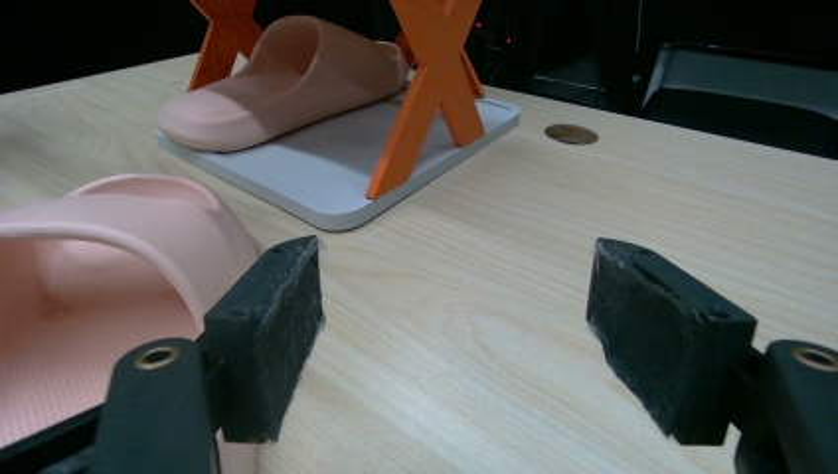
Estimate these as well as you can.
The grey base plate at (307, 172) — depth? I'd estimate 309 mm.
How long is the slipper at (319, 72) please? Looks like 211 mm.
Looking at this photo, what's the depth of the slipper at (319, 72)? Approximately 370 mm.
